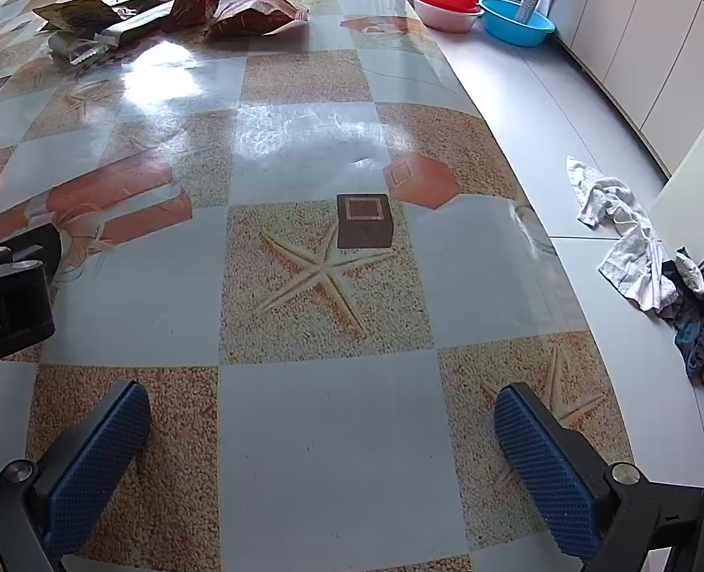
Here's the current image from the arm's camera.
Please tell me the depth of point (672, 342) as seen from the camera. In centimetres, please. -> I'd estimate 77 centimetres.
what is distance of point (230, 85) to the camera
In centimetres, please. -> Roughly 19 centimetres.
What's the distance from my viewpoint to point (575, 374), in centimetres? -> Around 12 centimetres.
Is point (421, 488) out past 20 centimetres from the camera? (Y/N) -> N
